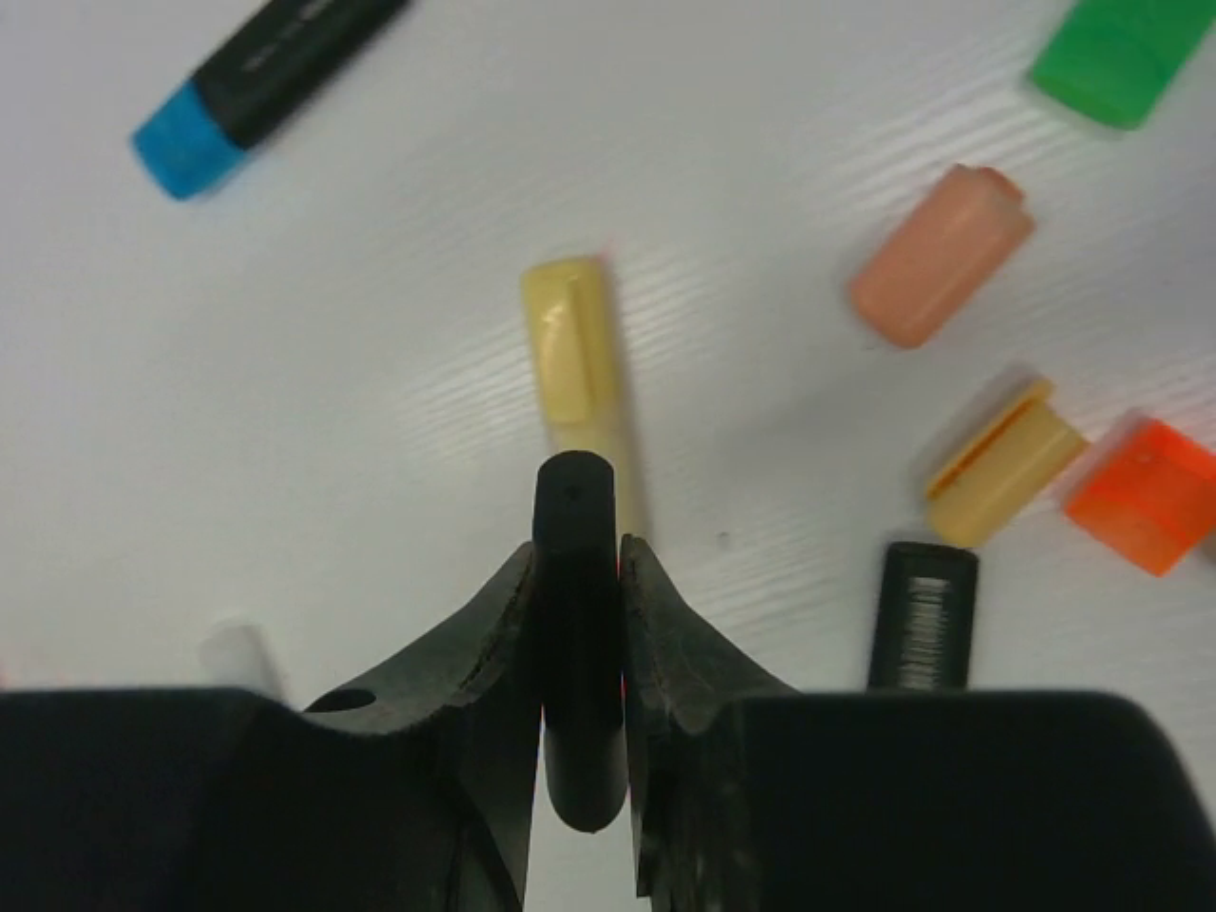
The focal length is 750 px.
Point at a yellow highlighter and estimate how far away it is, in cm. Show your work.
Position in the image: (576, 360)
Endpoints: (542, 408), (624, 395)
Size in the image = √((624 − 542)² + (408 − 395)²) = 83 px
Real size ≈ 2.5 cm
Depth = focal length × real size ÷ size in the image = 750 × 2.5 ÷ 83 = 22.6 cm
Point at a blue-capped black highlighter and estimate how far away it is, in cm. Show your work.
Position in the image: (297, 42)
Endpoints: (232, 38), (298, 107)
Size in the image = √((298 − 232)² + (107 − 38)²) = 95 px
Real size ≈ 2.7 cm
Depth = focal length × real size ÷ size in the image = 750 × 2.7 ÷ 95 = 21.3 cm
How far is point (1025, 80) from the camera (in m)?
0.173
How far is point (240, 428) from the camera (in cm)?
27.2
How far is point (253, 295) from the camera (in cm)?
25.7
